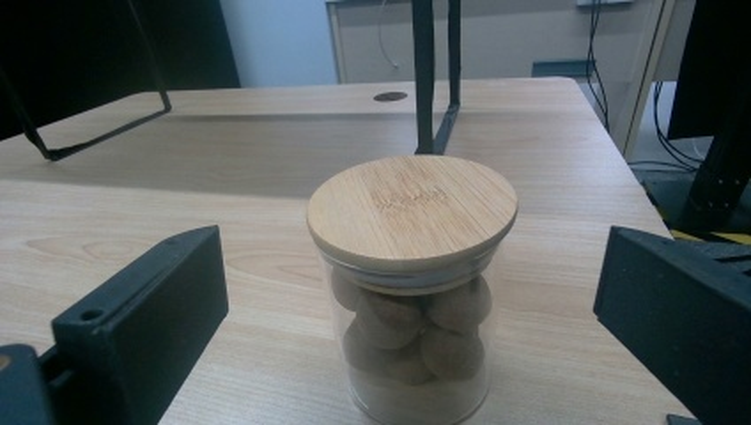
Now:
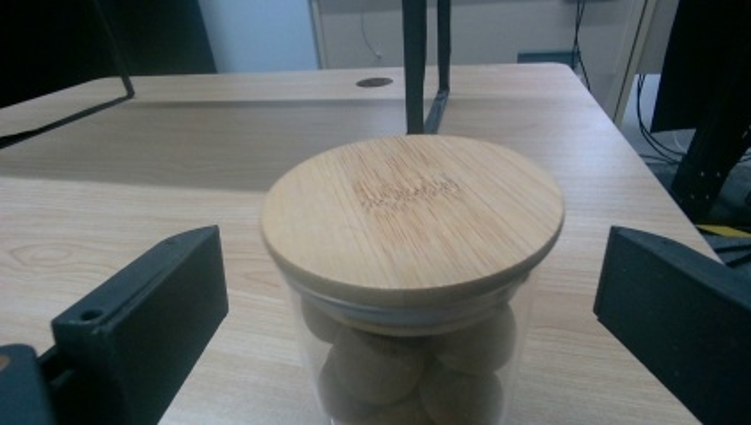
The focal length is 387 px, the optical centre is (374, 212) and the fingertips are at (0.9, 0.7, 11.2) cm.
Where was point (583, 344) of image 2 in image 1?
[560, 324]
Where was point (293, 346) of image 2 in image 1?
[321, 323]
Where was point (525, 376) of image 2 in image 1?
[508, 347]
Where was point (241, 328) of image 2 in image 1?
[278, 309]
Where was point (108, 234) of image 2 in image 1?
[161, 233]
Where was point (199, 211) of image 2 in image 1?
[237, 214]
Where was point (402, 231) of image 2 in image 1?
[403, 224]
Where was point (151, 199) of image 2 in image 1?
[194, 203]
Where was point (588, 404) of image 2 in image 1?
[557, 368]
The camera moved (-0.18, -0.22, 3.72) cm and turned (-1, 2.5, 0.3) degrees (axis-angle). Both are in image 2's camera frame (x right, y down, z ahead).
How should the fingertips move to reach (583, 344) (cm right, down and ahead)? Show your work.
In image 1: (560, 324)
Lens distortion: small
Corrected for the turn = (560, 324) rotated by (1, -2.5, -0.3) degrees = (539, 314)
Disparity in x = 539 - 583 = -44 px
Pixels from centre = 539 - 374 = 165 px
Depth = (focal length · move right - pixels from centre · move ahead) / disparity = (387 · (-0.18) - 165 · 3.72) / (-44) = (-69.66 - 613.8) / (-44) = -683.46 / (-44) = 15.5 cm
Right of the camera = (x - centre x) · depth / focal length = (583 - 374) · 15.5 / 387 = 8.4 cm
Down from the camera = (y - centre y) · depth / focal length = (344 - 212) · 15.5 / 387 = 5.3 cm
Offset = (right, down, depth) - fingertips = (8.4, 5.3, 15.5) - (0.9, 0.7, 11.2) = (7.5, 4.6, 4.3) cm
Between the fingers? no
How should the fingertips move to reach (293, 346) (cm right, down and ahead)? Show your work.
In image 1: (321, 323)
Lens distortion: small
Corrected for the turn = (321, 323) rotated by (1, -2.5, -0.3) degrees = (305, 317)
Disparity in y = 317 - 346 = -29 px
Pixels from centre = 317 - 212 = 105 px
Depth = (focal length · move down - pixels from centre · move ahead) / disparity = (387 · (-0.22) - 105 · 3.72) / (-29) = (-85.14 - 390.6) / (-29) = -475.74 / (-29) = 16.4 cm
Right of the camera = (x - centre x) · depth / focal length = (293 - 374) · 16.4 / 387 = -3.4 cm
Down from the camera = (y - centre y) · depth / focal length = (346 - 212) · 16.4 / 387 = 5.7 cm
Offset = (right, down, depth) - fingertips = (-3.4, 5.7, 16.4) - (0.9, 0.7, 11.2) = (-4.3, 5.0, 5.2) cm
Between the fingers? no
